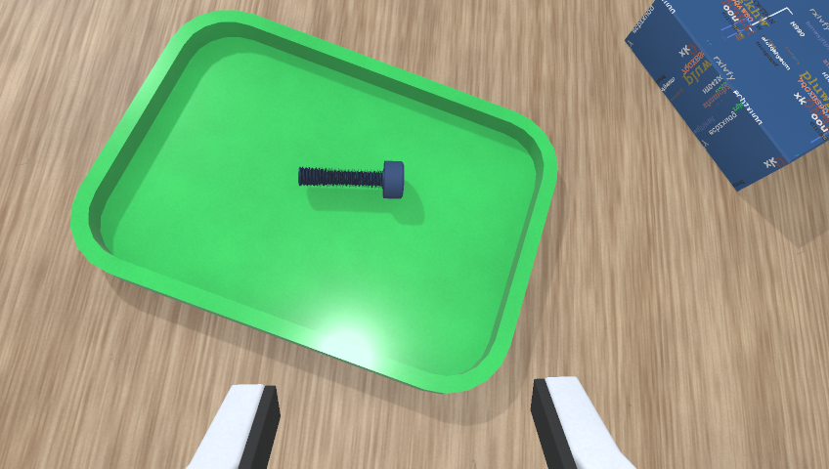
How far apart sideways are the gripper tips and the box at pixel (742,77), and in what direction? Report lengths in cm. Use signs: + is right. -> +14
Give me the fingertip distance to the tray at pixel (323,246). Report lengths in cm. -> 10
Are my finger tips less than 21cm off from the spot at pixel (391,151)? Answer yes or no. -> Yes
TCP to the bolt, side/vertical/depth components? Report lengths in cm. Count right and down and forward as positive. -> [-1, -1, +11]
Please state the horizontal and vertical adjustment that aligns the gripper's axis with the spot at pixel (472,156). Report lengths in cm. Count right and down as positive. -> [+3, -1]
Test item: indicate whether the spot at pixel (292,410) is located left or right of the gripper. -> left
